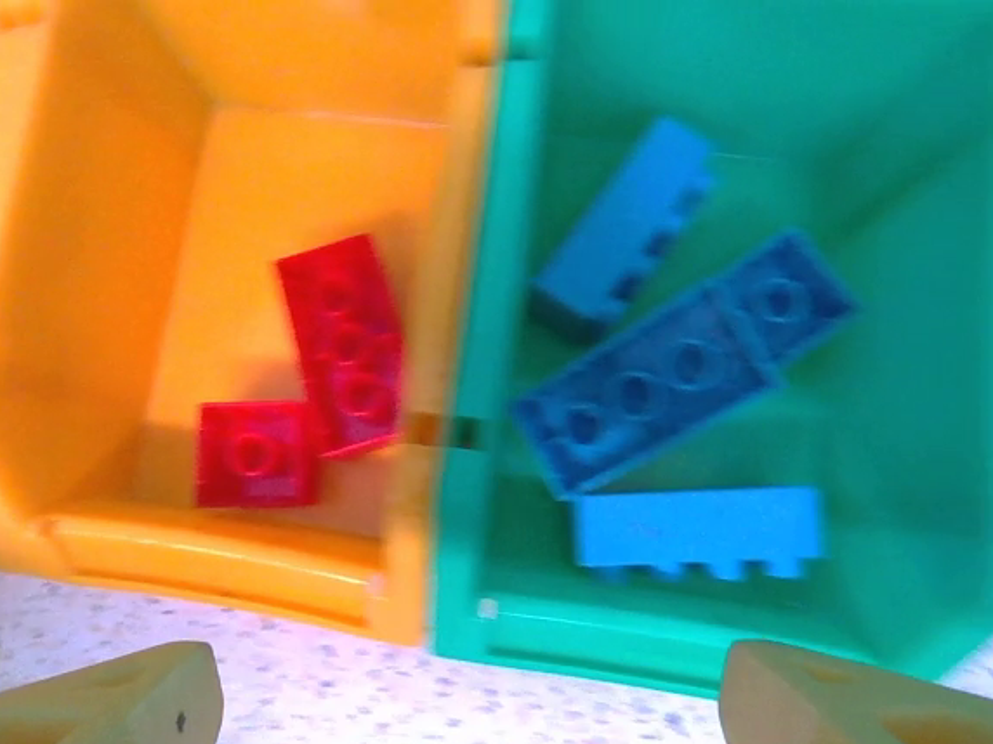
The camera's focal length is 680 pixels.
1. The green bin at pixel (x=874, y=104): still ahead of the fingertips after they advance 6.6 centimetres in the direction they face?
yes
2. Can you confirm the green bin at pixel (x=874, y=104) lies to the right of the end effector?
yes
